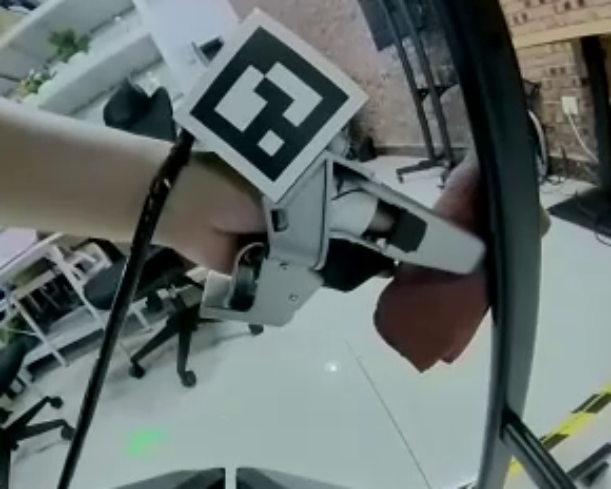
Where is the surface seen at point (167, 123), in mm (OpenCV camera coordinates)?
(-469, -453, 1073)

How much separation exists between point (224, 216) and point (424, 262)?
0.390 ft

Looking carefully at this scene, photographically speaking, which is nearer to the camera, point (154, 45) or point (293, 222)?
point (293, 222)

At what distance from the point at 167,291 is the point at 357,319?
769mm

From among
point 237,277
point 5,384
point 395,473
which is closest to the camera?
point 237,277

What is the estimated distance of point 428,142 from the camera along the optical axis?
218.7 cm

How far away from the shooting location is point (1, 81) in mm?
1337

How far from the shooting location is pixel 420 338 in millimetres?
212

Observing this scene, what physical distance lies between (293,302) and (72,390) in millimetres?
1731

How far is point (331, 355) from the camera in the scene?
3.177 ft

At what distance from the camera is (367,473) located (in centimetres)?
57.1

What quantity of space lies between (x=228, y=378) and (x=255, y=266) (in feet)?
3.112

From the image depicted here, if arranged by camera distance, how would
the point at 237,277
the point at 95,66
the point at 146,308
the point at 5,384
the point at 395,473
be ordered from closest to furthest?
the point at 237,277
the point at 395,473
the point at 5,384
the point at 95,66
the point at 146,308

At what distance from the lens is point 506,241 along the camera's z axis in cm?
19.1

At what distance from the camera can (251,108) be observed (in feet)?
0.452

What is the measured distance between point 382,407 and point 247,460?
0.368 m

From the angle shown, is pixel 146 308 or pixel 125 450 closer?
pixel 125 450

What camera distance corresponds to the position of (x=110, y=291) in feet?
2.945

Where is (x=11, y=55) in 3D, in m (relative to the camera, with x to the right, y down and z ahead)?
(-1.473, -1.148, 1.217)

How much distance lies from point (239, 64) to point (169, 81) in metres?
2.100

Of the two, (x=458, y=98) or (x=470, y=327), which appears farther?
(x=458, y=98)

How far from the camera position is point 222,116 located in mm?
137

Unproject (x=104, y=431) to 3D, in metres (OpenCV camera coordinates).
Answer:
(-0.746, 0.689, 0.899)
